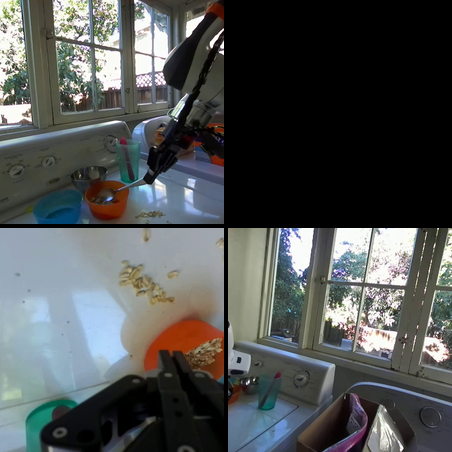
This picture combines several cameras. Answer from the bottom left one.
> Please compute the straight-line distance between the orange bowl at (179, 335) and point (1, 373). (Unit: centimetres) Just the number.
18.0
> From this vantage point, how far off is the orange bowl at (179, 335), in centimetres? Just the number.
24.5
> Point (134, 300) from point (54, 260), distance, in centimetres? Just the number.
8.0
